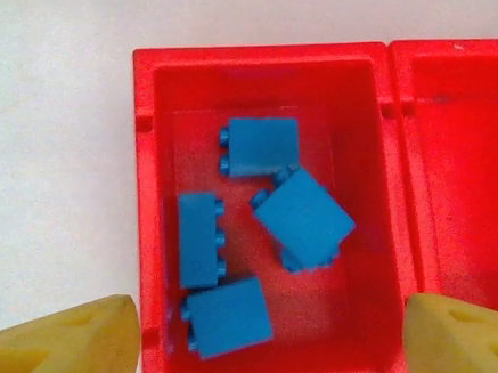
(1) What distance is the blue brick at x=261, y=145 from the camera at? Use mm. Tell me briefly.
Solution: Along the camera's viewing axis, the blue brick at x=261, y=145 is 243 mm out.
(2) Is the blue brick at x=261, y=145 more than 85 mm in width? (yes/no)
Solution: no
